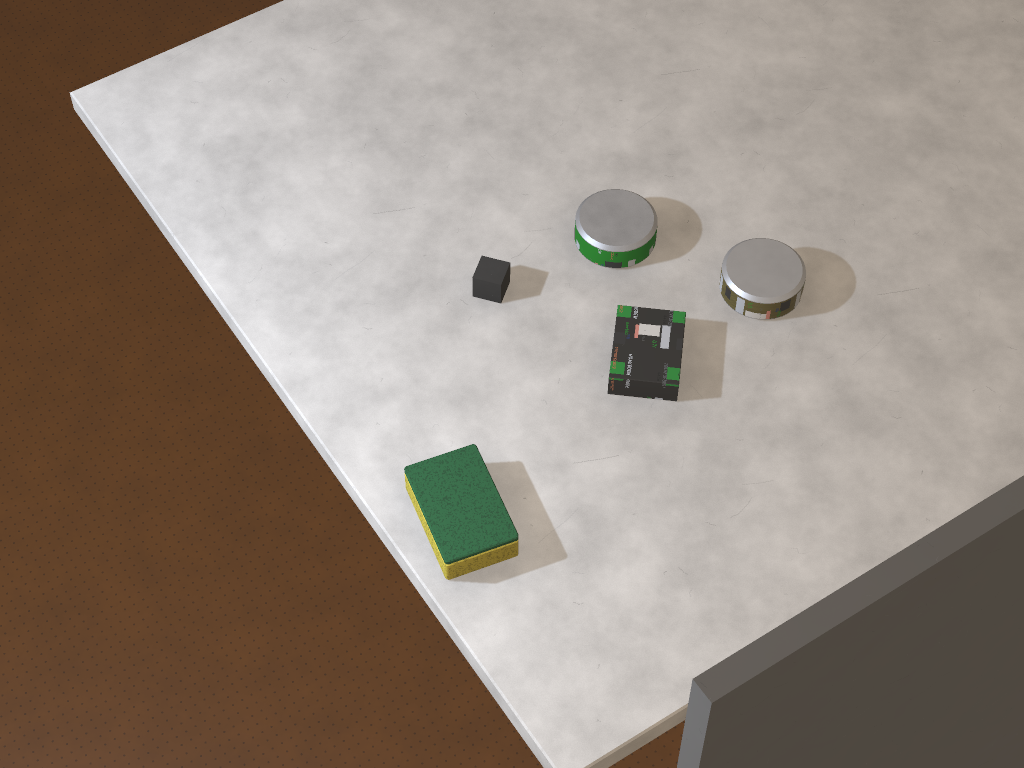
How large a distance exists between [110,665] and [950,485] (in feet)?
4.200

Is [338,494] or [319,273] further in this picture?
[338,494]

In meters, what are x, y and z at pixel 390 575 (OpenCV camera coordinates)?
(-0.172, 0.271, 2.638)

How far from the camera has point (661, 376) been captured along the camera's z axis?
1806 mm

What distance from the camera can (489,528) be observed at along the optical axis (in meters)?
1.698

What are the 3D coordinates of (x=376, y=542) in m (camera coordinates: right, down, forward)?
(-0.194, 0.227, 2.670)

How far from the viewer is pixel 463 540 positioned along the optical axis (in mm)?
1691

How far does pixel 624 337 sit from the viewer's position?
1833 millimetres

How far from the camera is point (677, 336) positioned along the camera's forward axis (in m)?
1.834

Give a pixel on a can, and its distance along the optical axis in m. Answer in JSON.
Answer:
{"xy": [762, 278], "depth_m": 1.870}

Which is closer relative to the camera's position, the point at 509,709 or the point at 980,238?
the point at 509,709

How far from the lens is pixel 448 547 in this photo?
168.7 cm

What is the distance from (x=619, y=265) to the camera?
1.913 metres

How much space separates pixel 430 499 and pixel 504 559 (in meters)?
0.088

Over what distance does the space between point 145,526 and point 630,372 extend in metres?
1.109

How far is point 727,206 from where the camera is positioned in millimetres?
1972

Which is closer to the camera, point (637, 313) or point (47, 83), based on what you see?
point (637, 313)

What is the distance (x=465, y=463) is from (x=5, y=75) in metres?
1.798
